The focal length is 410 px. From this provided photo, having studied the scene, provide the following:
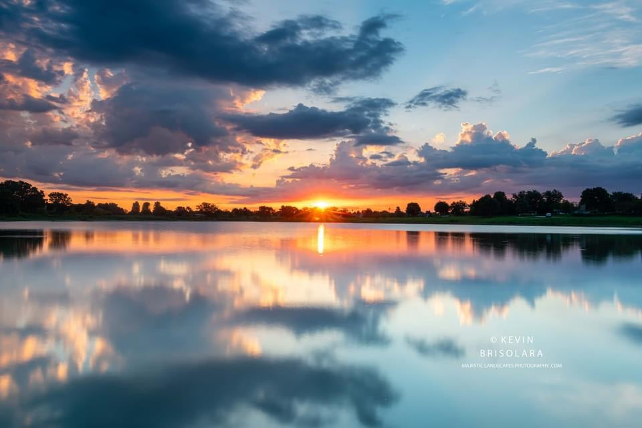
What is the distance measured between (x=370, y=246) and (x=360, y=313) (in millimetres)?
27117

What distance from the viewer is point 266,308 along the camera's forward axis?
13.2 meters

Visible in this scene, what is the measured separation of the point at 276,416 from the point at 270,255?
78.3ft

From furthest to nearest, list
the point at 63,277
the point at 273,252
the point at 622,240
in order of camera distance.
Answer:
the point at 622,240 > the point at 273,252 > the point at 63,277

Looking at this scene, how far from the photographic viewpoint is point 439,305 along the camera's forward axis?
14094mm

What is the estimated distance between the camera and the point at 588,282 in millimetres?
19234

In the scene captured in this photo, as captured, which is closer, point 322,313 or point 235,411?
point 235,411

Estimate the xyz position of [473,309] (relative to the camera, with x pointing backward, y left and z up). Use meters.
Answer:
(-13.56, -5.08, -3.17)

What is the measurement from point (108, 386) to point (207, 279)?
11.5 m

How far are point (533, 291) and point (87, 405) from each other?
16.4 meters

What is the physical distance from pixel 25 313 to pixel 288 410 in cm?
1013

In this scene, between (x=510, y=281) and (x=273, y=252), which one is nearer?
(x=510, y=281)

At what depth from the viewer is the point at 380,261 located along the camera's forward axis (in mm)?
26438

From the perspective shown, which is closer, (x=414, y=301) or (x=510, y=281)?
(x=414, y=301)

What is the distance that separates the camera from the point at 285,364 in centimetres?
840

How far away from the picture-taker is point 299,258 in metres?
28.3

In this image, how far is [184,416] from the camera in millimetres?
6234

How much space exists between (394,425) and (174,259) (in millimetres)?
22907

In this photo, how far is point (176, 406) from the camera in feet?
21.4

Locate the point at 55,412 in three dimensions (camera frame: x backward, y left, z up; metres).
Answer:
(-6.30, 4.11, -3.06)

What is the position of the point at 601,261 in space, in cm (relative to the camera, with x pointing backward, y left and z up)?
(-2766, -1903, -320)

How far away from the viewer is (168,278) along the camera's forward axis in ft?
61.7

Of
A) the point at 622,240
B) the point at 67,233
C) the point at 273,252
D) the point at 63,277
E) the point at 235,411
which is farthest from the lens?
the point at 67,233
